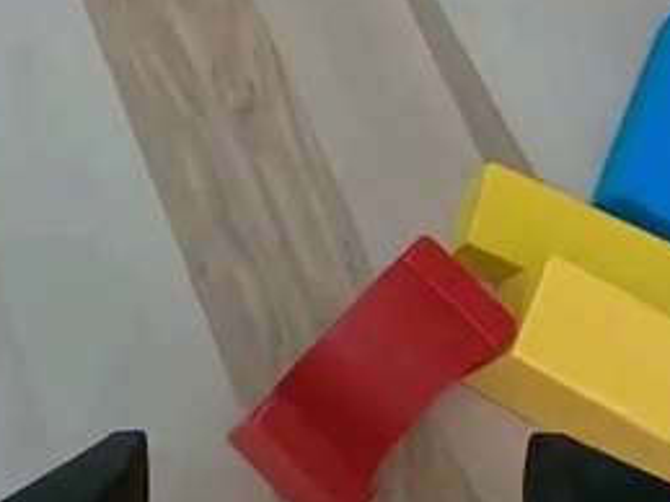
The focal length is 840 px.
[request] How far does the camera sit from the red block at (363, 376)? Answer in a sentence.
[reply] The red block at (363, 376) lies at roughly 197 millimetres from the camera.
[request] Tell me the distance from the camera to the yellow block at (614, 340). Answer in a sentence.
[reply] The distance between the lens and the yellow block at (614, 340) is 197 millimetres.
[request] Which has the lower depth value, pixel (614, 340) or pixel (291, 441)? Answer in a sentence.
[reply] In the comparison between pixel (614, 340) and pixel (291, 441), the closer to the camera is pixel (291, 441).
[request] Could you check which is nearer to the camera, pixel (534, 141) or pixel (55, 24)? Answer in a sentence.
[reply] Comparing how far pixel (534, 141) and pixel (55, 24) are from the camera, the nearer is pixel (55, 24).
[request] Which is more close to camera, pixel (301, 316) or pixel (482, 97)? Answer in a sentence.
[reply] Between pixel (301, 316) and pixel (482, 97), the one more in the foreground is pixel (301, 316).
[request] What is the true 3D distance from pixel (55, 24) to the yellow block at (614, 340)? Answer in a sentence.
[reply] Going straight from pixel (55, 24) to the yellow block at (614, 340) covers 158 millimetres.
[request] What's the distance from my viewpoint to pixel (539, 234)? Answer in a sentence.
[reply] Pixel (539, 234) lies at roughly 219 millimetres from the camera.
